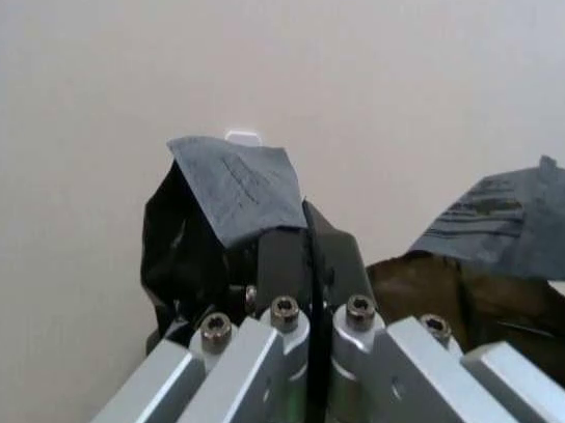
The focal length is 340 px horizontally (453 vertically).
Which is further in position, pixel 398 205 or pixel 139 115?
pixel 398 205

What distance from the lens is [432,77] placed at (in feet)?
2.034

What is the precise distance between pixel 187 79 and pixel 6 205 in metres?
0.208

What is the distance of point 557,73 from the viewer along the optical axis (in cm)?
64.6

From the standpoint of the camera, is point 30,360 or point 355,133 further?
point 355,133

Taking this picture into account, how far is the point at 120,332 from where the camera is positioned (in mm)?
351

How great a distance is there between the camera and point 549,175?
0.194m

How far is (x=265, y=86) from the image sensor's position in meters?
0.449

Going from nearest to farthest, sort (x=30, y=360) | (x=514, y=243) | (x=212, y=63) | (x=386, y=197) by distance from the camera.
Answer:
(x=514, y=243) < (x=30, y=360) < (x=212, y=63) < (x=386, y=197)

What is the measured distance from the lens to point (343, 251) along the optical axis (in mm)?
119

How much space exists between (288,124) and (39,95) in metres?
0.286

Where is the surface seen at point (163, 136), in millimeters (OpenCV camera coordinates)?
(-137, -65, 383)

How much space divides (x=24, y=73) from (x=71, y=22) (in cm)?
6.0

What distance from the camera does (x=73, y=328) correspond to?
33.1cm

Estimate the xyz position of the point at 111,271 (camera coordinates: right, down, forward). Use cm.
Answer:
(-18.3, 4.8, 35.1)

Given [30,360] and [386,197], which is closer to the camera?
[30,360]

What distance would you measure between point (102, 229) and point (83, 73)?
0.407 feet

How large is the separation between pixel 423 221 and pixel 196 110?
41.9 centimetres

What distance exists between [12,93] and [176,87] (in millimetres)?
157

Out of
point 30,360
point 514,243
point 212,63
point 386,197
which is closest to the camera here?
point 514,243

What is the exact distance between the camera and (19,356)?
30.7cm

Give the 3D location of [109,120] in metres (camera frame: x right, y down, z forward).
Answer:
(-0.186, -0.073, 0.355)

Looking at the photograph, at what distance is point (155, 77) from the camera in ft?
1.245
